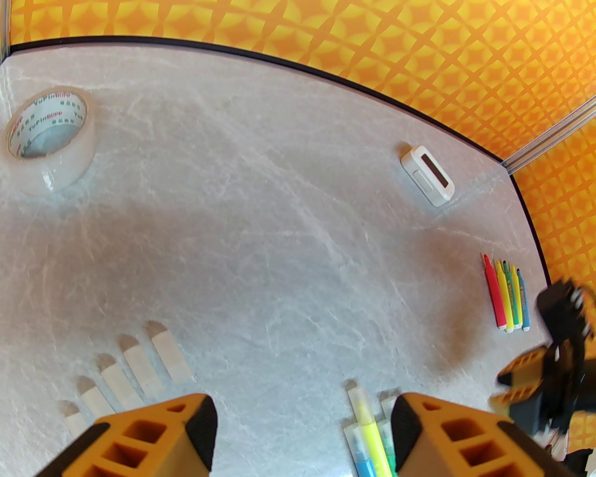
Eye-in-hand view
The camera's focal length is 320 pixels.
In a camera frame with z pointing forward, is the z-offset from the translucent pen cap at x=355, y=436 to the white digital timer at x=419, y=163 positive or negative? positive
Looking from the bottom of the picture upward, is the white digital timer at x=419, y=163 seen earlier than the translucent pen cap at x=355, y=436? no
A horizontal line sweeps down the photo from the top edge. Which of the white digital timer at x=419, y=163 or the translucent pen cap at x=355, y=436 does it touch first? the white digital timer
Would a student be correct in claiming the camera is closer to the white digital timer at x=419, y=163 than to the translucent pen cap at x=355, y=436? no
